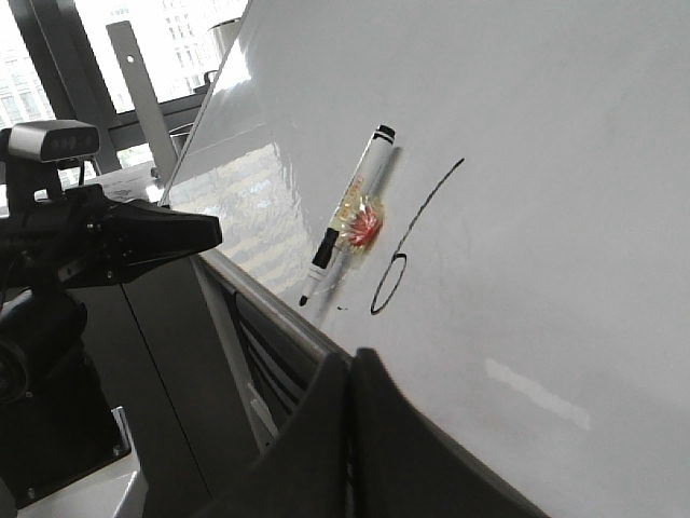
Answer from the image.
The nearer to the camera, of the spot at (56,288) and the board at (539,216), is the board at (539,216).
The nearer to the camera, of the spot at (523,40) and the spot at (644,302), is the spot at (644,302).
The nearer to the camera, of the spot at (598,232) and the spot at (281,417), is the spot at (598,232).
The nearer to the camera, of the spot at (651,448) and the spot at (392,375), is the spot at (651,448).
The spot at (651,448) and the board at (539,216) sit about 113mm from each other.
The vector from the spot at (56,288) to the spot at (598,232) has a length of 334mm.
